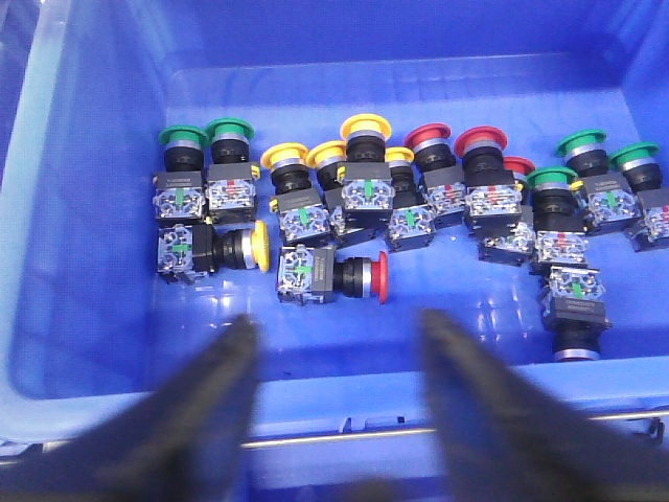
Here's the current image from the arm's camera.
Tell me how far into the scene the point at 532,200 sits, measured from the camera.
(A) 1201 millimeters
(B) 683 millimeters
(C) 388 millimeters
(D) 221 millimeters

(C) 388 millimeters

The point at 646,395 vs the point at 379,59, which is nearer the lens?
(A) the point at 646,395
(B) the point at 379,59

(A) the point at 646,395

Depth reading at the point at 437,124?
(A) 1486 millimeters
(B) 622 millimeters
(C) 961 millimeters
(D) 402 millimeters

(D) 402 millimeters

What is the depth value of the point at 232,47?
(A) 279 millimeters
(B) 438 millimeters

(B) 438 millimeters

